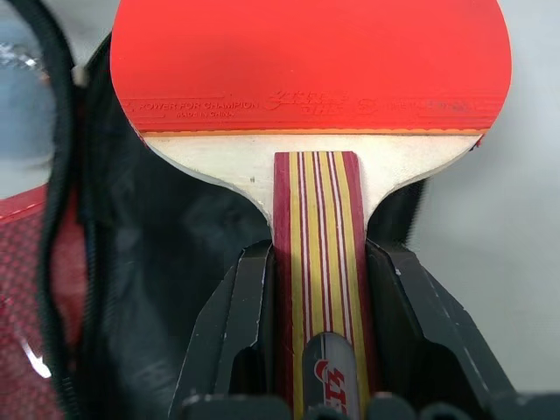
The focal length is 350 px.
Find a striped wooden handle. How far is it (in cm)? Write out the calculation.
Pixel: (319, 238)
Endpoints: (278, 287), (367, 284)
Span in the image = √((367 - 278)² + (287 - 284)²) = 89 px
Real span ≈ 2.1 cm
Depth = focal length × real span / span in the image = 350 × 2.1 / 89 = 8.3 cm
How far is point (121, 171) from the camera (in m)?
0.17
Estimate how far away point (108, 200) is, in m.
0.16
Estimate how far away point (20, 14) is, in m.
0.17
